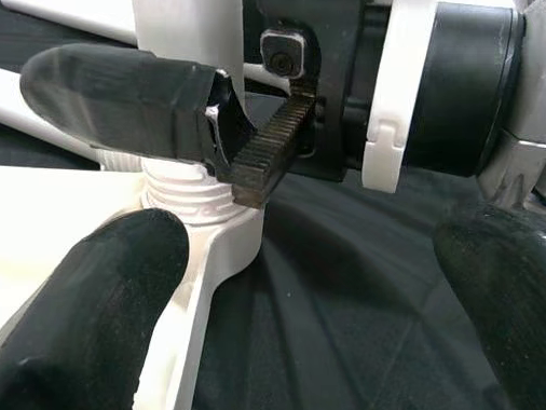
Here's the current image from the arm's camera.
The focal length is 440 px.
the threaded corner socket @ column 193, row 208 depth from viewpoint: 17.6 centimetres
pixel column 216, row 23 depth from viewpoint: 13.4 centimetres
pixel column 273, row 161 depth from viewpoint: 10.8 centimetres
